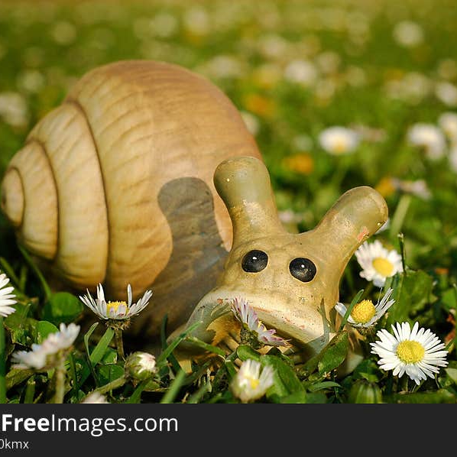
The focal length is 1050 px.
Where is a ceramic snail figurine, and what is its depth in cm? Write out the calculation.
Position in the image: (173, 210)
Opposite edges: (29, 134), (338, 290)
Apparent size = √((338 - 29)² + (290 - 134)²) = 346 px
True size ≈ 10.0 cm
Distance = focal length × true size / apparent size = 1050 × 10.0 / 346 = 30.3 cm
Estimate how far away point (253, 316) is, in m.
0.256
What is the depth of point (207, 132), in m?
0.312
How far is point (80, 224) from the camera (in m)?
0.303
